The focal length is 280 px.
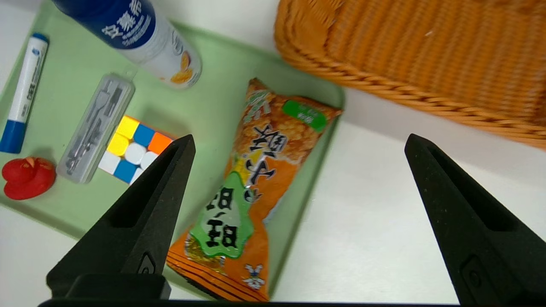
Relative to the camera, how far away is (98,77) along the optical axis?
1.083 feet

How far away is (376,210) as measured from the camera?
0.938 feet

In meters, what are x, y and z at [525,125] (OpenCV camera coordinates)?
(0.184, -0.024, 0.202)

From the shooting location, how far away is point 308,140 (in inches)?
10.17

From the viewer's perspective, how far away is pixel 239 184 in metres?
0.243

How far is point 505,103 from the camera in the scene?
286 mm

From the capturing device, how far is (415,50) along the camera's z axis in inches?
11.72

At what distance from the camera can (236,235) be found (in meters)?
0.235

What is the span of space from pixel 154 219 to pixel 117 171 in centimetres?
20.6

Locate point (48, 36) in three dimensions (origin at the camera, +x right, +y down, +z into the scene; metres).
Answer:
(-0.281, -0.149, 0.341)

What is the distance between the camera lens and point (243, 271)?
0.769ft

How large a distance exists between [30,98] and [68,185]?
11.6cm

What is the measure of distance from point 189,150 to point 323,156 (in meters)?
0.199

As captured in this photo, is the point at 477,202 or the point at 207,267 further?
the point at 207,267

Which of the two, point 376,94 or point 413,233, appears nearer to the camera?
point 376,94

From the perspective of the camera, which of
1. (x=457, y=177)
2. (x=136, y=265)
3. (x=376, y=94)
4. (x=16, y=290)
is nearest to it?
(x=136, y=265)

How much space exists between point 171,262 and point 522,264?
25.9cm

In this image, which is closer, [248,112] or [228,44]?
[248,112]

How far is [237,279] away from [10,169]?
10.32 inches

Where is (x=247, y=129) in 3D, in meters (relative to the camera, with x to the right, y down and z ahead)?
(-0.026, -0.026, 0.259)

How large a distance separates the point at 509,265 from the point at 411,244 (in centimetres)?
23.4

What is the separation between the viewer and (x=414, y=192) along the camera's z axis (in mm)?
286

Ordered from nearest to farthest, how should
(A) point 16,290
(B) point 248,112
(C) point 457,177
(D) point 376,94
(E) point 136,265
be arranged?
1. (E) point 136,265
2. (C) point 457,177
3. (D) point 376,94
4. (B) point 248,112
5. (A) point 16,290
